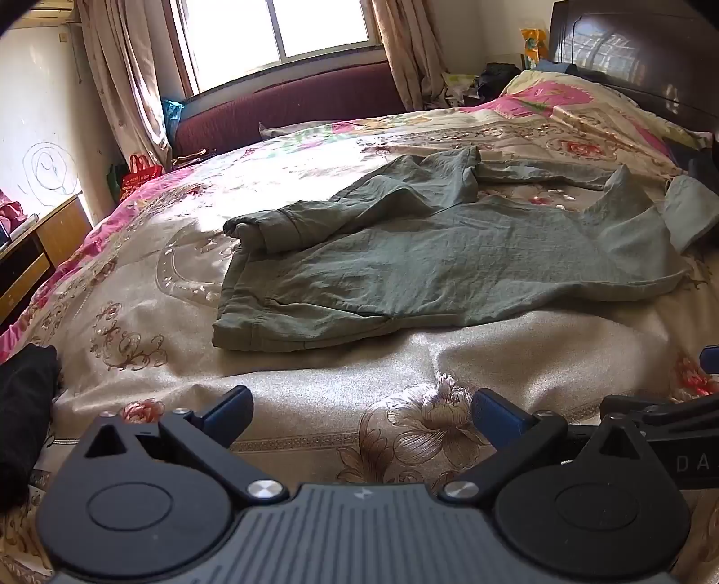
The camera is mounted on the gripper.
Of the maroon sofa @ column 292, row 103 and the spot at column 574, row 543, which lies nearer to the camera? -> The spot at column 574, row 543
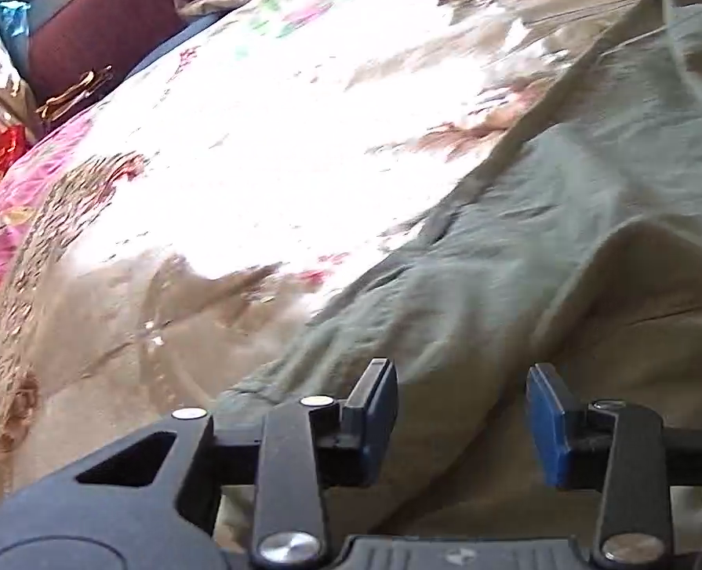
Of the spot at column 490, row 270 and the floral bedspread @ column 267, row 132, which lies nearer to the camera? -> The spot at column 490, row 270
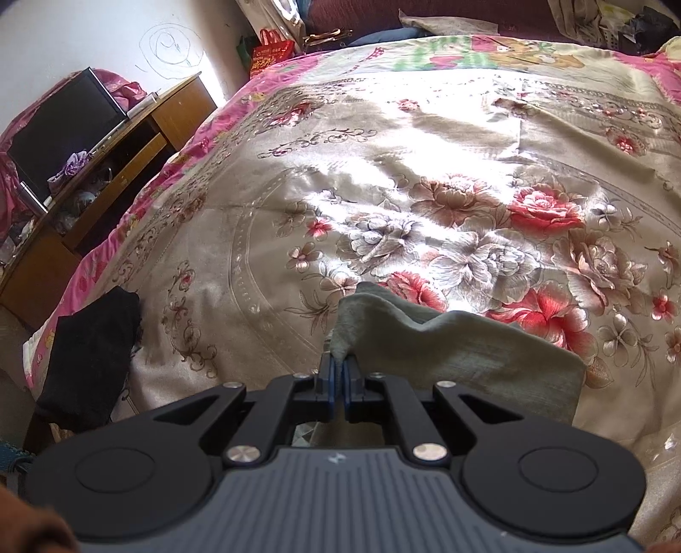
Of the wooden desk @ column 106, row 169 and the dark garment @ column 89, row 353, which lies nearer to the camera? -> The dark garment
